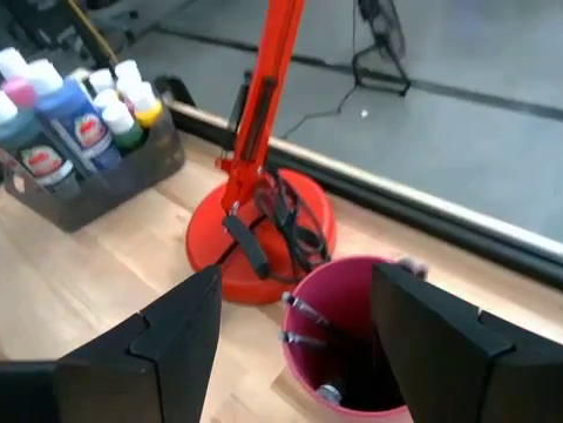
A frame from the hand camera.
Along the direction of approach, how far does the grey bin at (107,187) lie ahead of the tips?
Approximately 32.8 centimetres.
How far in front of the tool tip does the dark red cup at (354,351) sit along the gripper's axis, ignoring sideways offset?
I'd say 8.5 centimetres.
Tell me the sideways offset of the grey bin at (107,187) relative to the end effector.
Probably 19.7 centimetres left.
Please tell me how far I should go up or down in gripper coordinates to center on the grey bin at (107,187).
Go 7.4 centimetres down.
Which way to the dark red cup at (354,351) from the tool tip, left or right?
Right!
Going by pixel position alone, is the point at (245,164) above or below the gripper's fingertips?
In the frame, the point at (245,164) is above the gripper's fingertips.
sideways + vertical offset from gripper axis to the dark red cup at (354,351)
You'd move 4.1 centimetres right and 10.0 centimetres down.
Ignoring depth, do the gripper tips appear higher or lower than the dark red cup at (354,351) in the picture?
The gripper tips are higher in the picture.
